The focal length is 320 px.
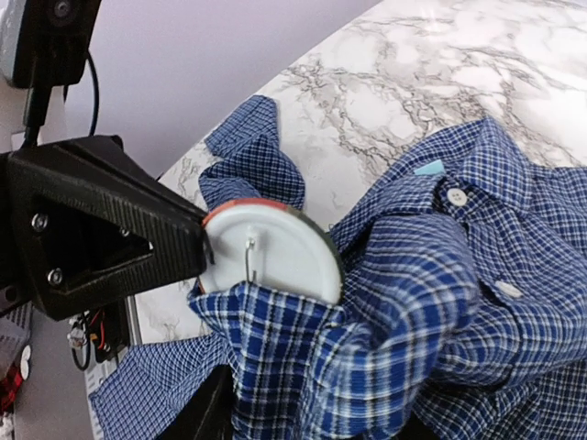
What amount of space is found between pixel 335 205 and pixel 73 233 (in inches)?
8.44

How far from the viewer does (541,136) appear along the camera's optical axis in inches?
7.80

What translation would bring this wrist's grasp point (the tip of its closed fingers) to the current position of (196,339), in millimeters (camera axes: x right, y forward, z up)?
(-82, 172, -58)

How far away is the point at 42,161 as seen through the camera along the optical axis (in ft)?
0.269

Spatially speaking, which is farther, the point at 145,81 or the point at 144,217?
the point at 145,81

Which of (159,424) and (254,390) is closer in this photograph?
(254,390)

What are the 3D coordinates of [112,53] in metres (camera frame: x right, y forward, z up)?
(-0.262, 0.385, 0.248)

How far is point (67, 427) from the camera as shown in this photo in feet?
1.005

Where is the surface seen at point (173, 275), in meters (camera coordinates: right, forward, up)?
(-0.032, 0.086, -0.016)

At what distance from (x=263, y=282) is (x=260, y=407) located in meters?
0.036

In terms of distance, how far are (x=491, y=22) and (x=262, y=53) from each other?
357 mm

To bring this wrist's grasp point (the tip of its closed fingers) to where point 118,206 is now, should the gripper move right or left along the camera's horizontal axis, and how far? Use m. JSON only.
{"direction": "left", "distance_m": 0.049}

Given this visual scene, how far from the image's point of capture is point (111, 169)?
9.6cm

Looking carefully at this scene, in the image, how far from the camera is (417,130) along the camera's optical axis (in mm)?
268

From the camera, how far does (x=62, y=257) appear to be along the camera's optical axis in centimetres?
9.6

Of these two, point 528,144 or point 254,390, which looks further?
point 528,144

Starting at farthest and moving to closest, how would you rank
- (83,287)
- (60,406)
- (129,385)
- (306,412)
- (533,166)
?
1. (60,406)
2. (129,385)
3. (533,166)
4. (83,287)
5. (306,412)

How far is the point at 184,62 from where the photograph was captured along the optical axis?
443mm

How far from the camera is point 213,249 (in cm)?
8.3

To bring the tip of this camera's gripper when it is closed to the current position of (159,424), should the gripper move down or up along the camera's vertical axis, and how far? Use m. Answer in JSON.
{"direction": "down", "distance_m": 0.143}

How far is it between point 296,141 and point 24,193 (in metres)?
0.291

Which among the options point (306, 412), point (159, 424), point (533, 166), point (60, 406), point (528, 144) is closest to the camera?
point (306, 412)

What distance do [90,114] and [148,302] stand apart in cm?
31.7

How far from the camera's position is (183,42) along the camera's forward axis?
424mm

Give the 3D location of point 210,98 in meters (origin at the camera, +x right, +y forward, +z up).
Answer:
(-0.126, 0.494, 0.200)

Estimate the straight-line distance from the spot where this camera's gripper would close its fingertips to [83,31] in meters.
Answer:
0.153

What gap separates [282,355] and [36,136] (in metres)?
0.128
